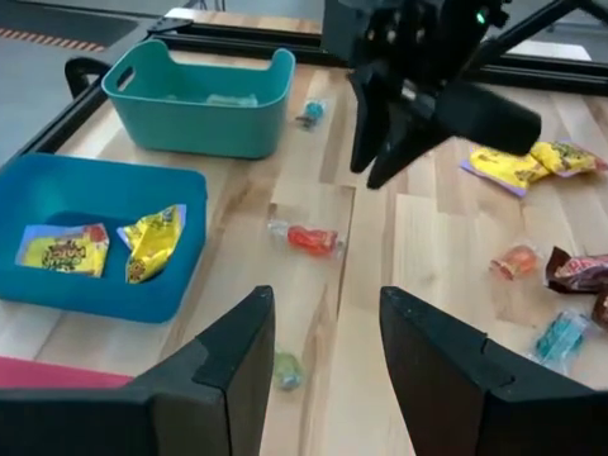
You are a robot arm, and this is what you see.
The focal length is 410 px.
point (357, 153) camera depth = 34.0 cm
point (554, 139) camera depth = 53.4 cm
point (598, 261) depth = 36.3 cm
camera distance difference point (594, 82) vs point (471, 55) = 33.3 cm
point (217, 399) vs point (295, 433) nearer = point (217, 399)
